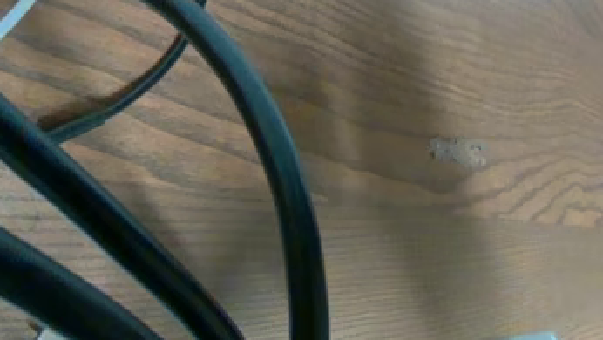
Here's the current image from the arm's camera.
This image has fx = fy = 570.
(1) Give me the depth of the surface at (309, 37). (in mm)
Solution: 305 mm
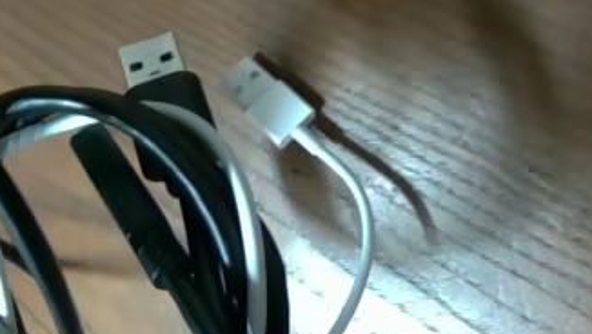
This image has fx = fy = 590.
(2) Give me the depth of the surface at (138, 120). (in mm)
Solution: 99 mm
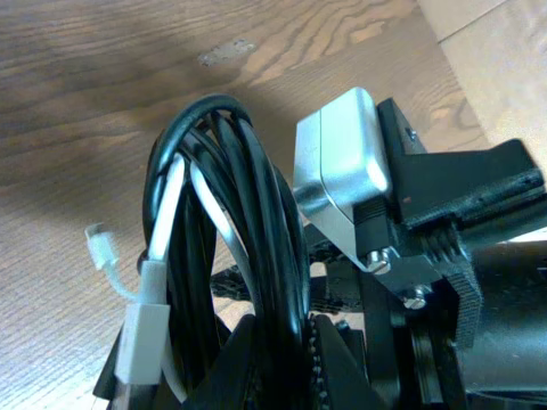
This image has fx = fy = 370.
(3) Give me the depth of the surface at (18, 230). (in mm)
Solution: 269 mm
